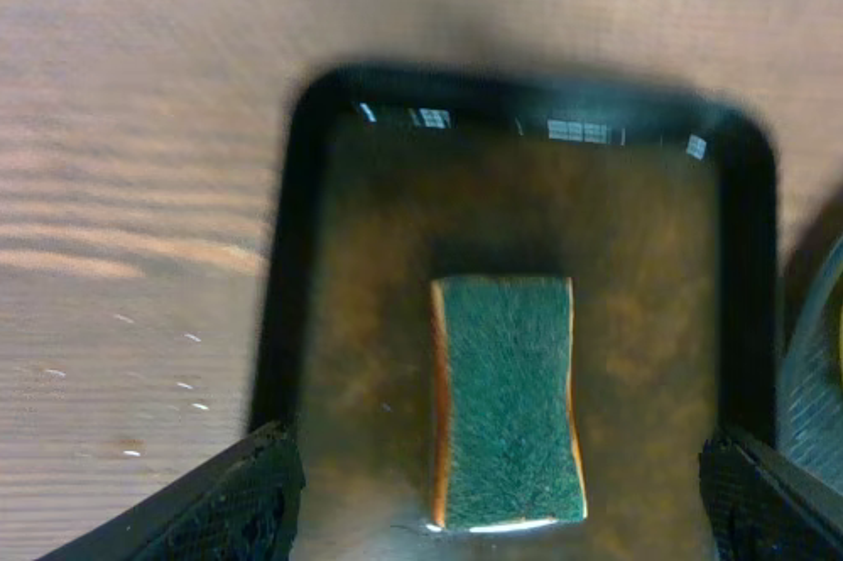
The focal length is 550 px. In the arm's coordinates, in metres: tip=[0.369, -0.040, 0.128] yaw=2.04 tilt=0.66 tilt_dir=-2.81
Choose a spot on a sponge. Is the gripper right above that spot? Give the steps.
Sponge: at (504, 401)
Going straight down, the gripper lands at: (468, 407)
Offset right in the picture ≈ 0.013 m
Offset up in the picture ≈ 0.003 m
Picture right, in the arm's axes = (cos(yaw), sin(yaw)) = (cos(2.04), sin(2.04)) = (-0.452, 0.892)
Picture up, in the arm's axes = (-sin(yaw), cos(yaw)) = (-0.892, -0.452)
Move = offset right × picture right + offset up × picture up = 0.013 × (-0.452, 0.892) + 0.003 × (-0.892, -0.452) = (-0.009, 0.010) m
New position = tip + move = (0.369, -0.040) + (-0.009, 0.010) = (0.360, -0.030) m
Length of the move = √((-0.009)² + 0.010²) = 0.013 m
Lined up (within 0.02 m)? 0.013 < 0.02, so yes
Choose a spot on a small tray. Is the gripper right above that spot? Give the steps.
Small tray: at (739, 274)
Going straight down, the gripper lands at: (468, 407)
Offset right in the picture ≈ 0.111 m
Offset up in the picture ≈ 0.053 m
Picture right, in the arm's axes = (cos(yaw), sin(yaw)) = (cos(2.04), sin(2.04)) = (-0.452, 0.892)
Picture up, in the arm's axes = (-sin(yaw), cos(yaw)) = (-0.892, -0.452)
Move = offset right × picture right + offset up × picture up = 0.111 × (-0.452, 0.892) + 0.053 × (-0.892, -0.452) = (-0.097, 0.075) m
New position = tip + move = (0.369, -0.040) + (-0.097, 0.075) = (0.272, 0.035) m
Length of the move = √((-0.097)² + 0.075²) = 0.123 m
Lined up (within 0.02 m)? 0.123 ≥ 0.02, so no
